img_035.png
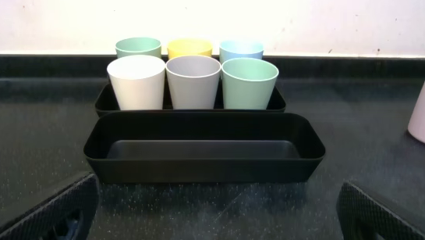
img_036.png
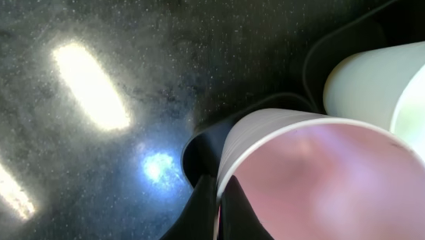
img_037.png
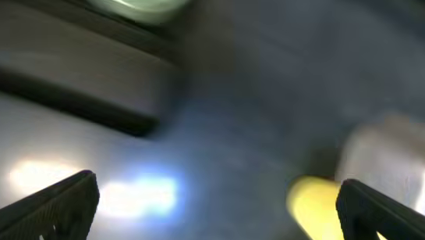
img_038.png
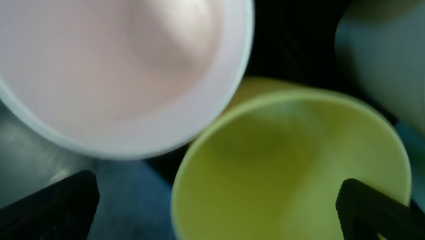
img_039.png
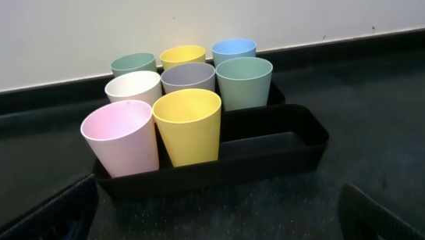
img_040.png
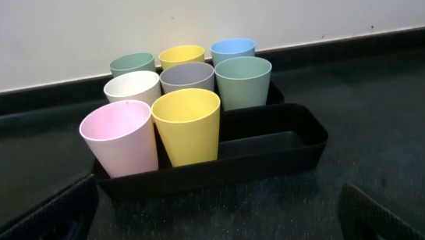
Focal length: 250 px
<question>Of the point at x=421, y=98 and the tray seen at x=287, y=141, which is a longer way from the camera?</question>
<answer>point at x=421, y=98</answer>
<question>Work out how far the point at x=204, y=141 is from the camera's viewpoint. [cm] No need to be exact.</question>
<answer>27</answer>
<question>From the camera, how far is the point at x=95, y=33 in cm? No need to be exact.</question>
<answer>49</answer>
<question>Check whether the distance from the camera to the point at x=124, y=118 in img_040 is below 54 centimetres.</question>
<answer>yes</answer>
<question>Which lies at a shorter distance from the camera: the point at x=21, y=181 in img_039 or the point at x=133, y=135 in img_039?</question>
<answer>point at x=133, y=135 in img_039</answer>
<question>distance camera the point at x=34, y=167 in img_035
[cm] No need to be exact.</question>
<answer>31</answer>
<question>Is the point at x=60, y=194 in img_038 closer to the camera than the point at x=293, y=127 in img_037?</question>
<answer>yes</answer>
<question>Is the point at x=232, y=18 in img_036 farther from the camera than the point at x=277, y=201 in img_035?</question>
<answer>no</answer>
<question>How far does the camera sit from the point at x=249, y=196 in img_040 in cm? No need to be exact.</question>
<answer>28</answer>
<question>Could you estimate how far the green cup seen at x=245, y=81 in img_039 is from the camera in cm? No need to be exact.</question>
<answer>34</answer>
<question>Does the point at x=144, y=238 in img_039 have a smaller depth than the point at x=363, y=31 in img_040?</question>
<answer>yes</answer>
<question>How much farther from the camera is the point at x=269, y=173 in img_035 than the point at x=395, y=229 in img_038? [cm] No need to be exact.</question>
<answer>22</answer>
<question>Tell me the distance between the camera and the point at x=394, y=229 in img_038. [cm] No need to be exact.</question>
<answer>7</answer>
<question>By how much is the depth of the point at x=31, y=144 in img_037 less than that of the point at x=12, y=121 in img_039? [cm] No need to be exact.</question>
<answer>27</answer>
